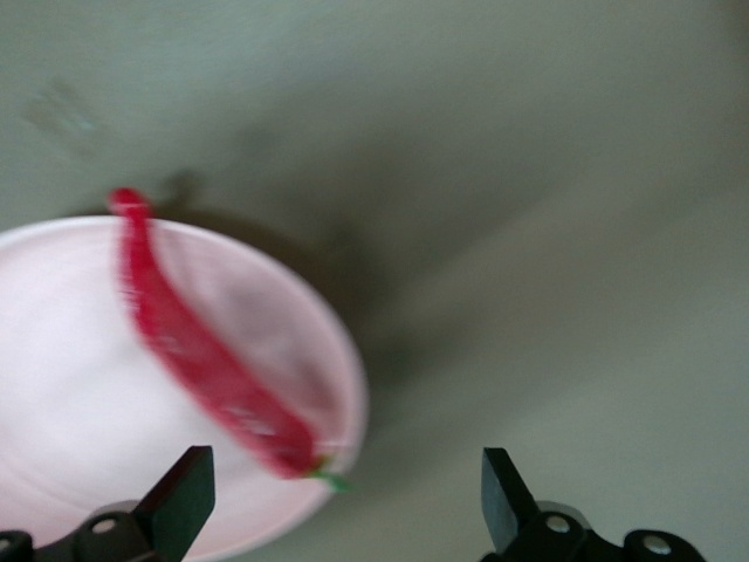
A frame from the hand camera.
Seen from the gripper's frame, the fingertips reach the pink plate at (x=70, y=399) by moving 14 centimetres to the left, 0 centimetres up and 6 centimetres forward.
